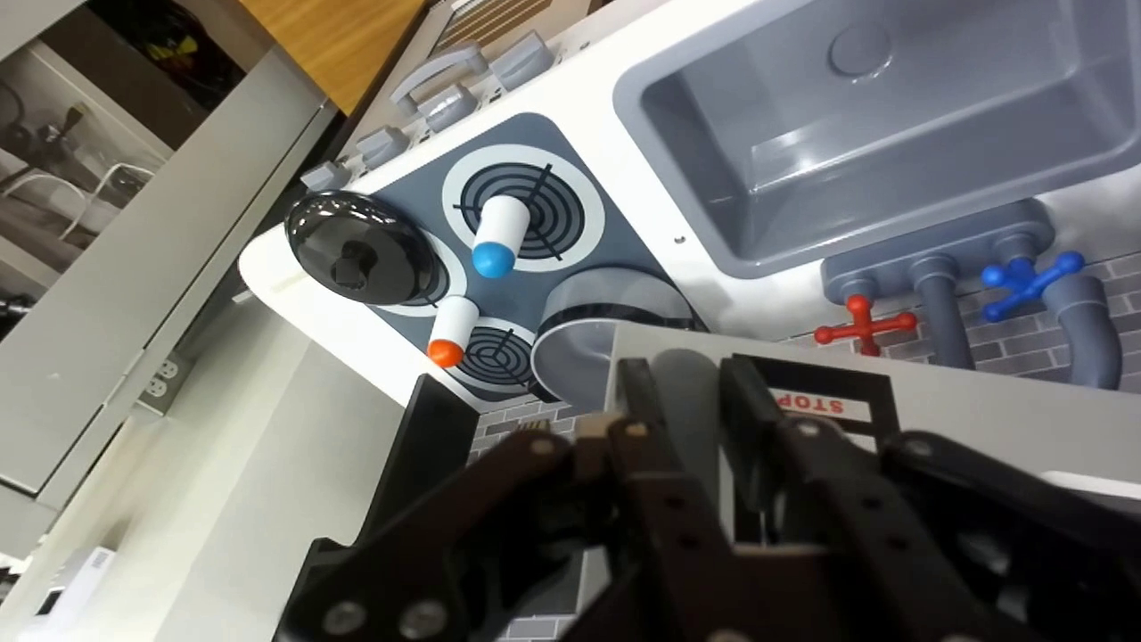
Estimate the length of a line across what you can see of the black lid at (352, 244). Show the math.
Real size ≈ 11.9 cm
Endpoints: (288, 215), (431, 281)
Size in the image = √((431 - 288)² + (281 - 215)²) = 157 px
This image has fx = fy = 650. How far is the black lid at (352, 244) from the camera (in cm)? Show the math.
Distance from the camera = focal length × real size / size in the image = 650 × 11.9 / 157 = 49.3 cm
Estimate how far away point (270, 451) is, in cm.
82.1
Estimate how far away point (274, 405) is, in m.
0.847
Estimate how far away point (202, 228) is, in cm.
93.6
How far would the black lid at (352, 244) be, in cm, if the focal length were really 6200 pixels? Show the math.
Distance from the camera = focal length × real size / size in the image = 6200 × 11.9 / 157 = 469.9 cm
